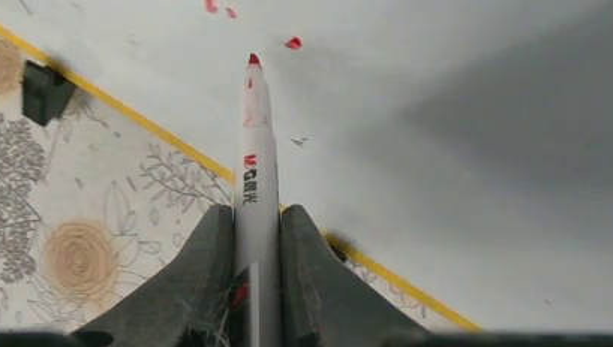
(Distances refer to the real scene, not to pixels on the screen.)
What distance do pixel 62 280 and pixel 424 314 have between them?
0.571 feet

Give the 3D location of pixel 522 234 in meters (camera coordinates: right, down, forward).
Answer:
(0.061, 0.017, 0.189)

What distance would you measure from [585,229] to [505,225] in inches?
0.87

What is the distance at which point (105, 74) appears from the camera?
256 mm

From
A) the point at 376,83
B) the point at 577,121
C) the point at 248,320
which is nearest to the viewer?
the point at 248,320

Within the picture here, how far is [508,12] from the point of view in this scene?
5.52 inches

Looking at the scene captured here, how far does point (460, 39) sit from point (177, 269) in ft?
0.288

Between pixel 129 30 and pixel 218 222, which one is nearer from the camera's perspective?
pixel 218 222

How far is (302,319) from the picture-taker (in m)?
0.085

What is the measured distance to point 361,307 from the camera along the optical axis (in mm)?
89

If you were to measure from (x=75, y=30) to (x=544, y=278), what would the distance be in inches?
7.44

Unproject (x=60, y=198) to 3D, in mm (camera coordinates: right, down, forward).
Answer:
(-121, 12, 311)

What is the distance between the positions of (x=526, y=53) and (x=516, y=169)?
0.038m

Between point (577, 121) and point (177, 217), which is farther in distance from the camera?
point (177, 217)

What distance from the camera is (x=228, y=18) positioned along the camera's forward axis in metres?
0.191

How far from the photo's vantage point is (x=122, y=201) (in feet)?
0.997

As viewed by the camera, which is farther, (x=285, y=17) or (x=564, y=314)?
(x=564, y=314)

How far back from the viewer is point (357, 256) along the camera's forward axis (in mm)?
249

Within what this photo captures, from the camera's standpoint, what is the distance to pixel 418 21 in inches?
6.09

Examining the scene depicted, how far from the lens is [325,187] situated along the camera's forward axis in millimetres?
228

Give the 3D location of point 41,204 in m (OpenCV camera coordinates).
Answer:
(-0.132, 0.015, 0.314)

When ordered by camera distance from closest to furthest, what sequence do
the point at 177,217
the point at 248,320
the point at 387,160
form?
the point at 248,320 < the point at 387,160 < the point at 177,217

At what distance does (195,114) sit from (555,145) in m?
0.131
